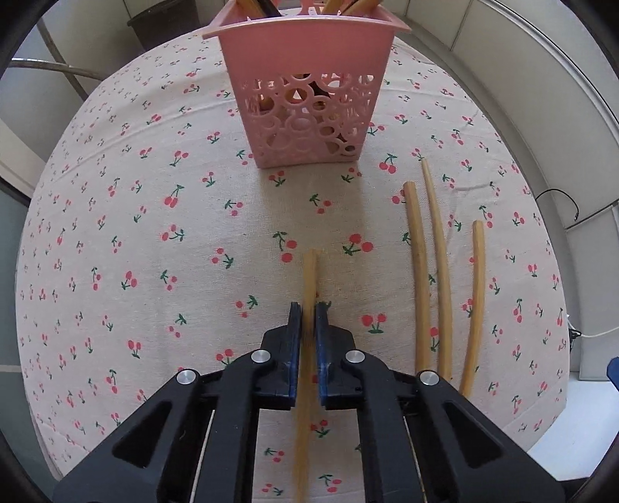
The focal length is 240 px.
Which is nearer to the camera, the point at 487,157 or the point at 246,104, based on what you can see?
the point at 246,104

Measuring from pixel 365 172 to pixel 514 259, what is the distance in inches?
5.39

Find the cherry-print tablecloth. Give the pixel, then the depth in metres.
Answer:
[135, 231], 0.137 metres

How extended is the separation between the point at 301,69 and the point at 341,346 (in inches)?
4.47

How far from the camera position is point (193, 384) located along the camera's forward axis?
0.06 meters

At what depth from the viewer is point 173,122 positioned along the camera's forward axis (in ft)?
0.54

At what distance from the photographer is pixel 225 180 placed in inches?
5.80

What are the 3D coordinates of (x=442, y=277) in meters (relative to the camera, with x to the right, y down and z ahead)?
(0.082, 0.015, 0.130)

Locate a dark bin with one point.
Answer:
(162, 19)

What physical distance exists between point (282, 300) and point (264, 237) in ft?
0.12

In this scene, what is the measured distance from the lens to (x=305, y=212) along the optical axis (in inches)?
5.57

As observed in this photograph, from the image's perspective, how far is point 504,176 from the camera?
0.15 metres

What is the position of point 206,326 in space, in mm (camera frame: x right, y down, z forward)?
(-59, 42, 123)

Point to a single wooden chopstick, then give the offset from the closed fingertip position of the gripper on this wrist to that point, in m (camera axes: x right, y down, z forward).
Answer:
(308, 279), offset (0.000, -0.020, 0.000)

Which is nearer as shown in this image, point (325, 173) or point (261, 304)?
point (261, 304)

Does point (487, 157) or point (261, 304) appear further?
point (487, 157)

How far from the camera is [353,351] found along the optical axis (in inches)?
3.19

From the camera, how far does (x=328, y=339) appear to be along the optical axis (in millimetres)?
92

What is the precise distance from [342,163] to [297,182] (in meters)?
0.03

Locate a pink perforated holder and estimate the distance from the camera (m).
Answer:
[305,89], 0.089 m

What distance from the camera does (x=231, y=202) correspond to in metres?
0.14
